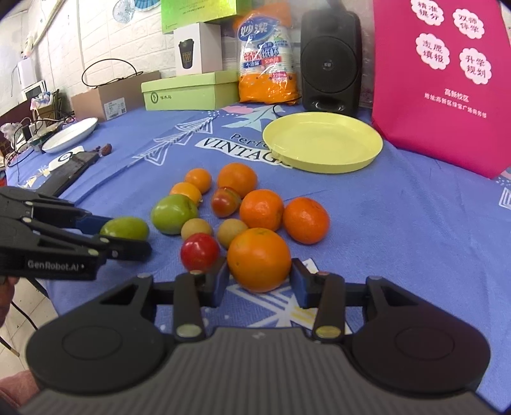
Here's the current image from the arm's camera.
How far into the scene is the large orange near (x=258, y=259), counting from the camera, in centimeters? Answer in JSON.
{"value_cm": 12.5}
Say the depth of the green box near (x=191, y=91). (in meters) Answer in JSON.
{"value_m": 0.527}
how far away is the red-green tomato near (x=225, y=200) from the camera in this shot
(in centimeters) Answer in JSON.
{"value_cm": 22.7}
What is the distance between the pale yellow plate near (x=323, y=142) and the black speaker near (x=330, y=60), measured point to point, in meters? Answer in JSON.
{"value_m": 0.188}
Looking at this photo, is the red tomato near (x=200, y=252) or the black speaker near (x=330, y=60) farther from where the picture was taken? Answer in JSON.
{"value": "black speaker"}
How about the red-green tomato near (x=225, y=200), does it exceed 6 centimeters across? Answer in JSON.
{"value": false}
